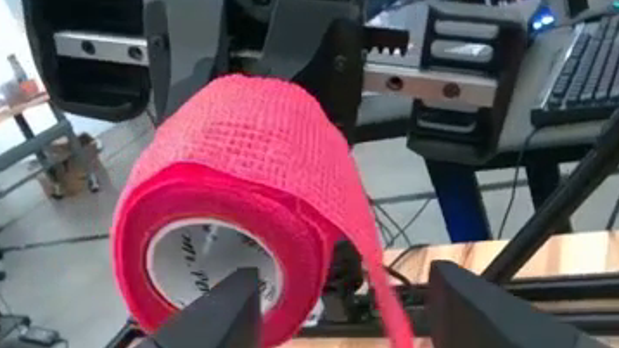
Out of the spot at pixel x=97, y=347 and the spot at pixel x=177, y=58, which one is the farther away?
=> spot at pixel x=97, y=347
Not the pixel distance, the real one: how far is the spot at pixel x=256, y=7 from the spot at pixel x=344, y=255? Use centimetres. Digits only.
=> 47.7
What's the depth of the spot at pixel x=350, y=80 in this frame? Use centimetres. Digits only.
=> 19.3
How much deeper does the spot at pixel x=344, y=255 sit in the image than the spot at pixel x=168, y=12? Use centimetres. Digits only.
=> 46.2
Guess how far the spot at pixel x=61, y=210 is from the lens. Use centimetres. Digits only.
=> 496.8
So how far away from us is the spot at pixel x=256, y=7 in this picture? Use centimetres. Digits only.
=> 20.4
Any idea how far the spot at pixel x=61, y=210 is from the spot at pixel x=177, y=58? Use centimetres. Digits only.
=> 527.8
